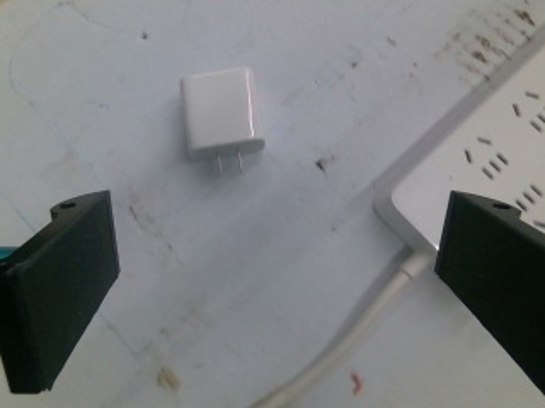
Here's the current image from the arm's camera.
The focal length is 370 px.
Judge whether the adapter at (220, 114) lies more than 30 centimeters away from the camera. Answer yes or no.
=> no
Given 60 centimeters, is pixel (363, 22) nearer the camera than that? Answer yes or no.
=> yes
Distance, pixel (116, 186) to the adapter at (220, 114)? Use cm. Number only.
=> 8.4
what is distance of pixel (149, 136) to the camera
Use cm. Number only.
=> 24.4
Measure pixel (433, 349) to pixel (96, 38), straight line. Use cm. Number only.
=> 30.5
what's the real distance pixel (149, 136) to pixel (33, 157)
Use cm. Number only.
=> 8.0
